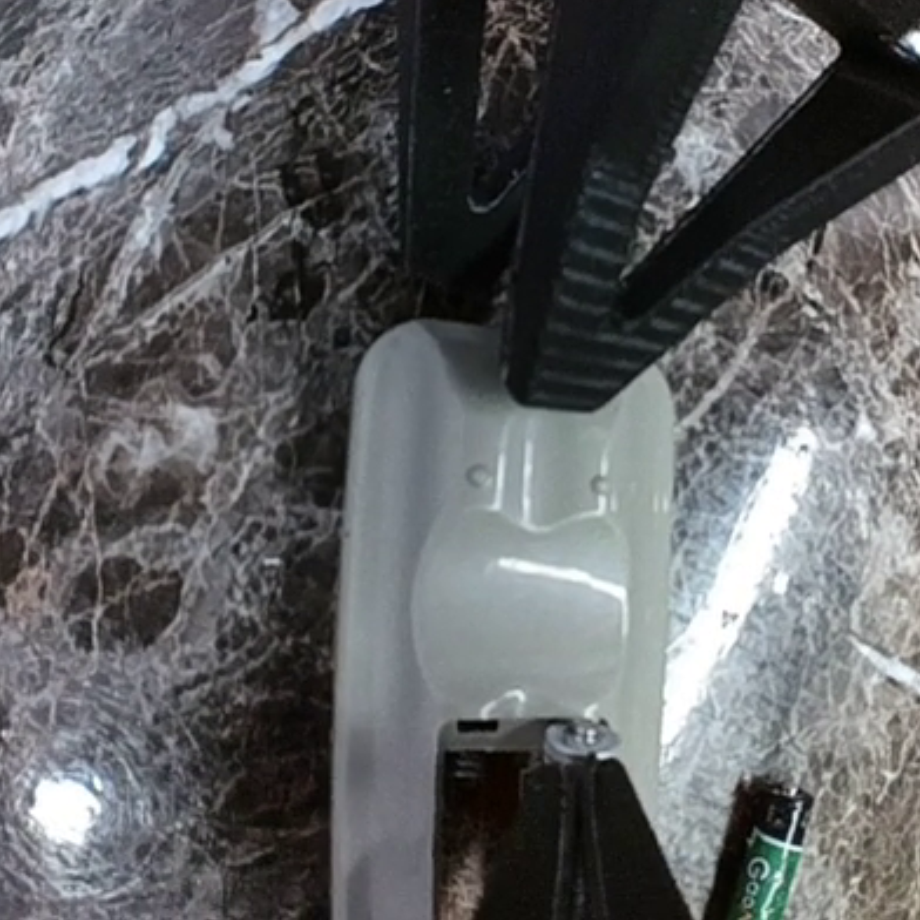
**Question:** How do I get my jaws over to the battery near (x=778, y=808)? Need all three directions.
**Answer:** right 1.4in; down 1.3in; forward 0.7in

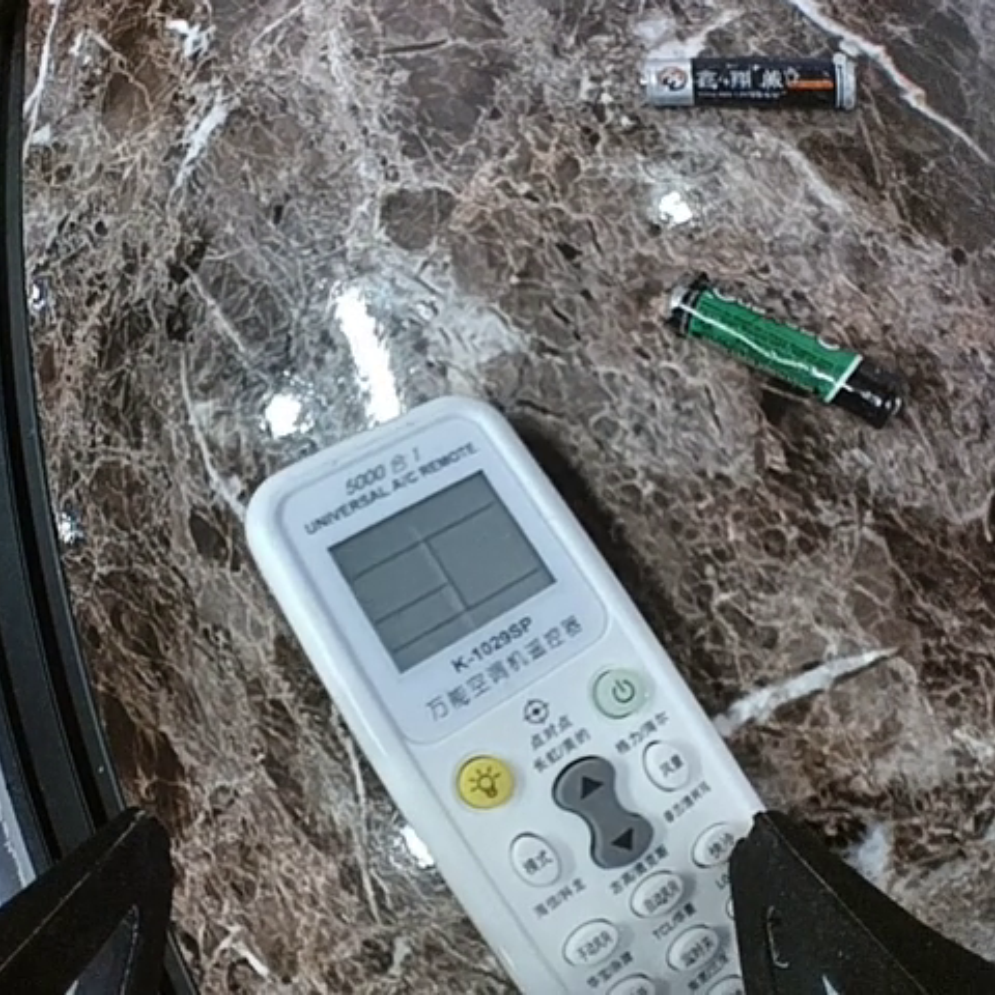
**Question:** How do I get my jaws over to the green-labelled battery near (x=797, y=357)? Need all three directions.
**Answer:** right 2.2in; up 2.5in; forward 1.7in

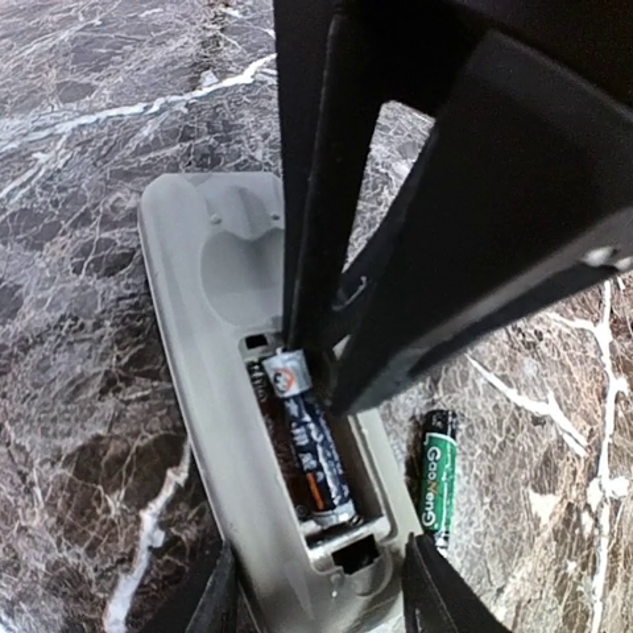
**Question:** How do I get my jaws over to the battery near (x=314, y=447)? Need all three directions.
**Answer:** left 0.1in; up 0.8in; forward 0.7in

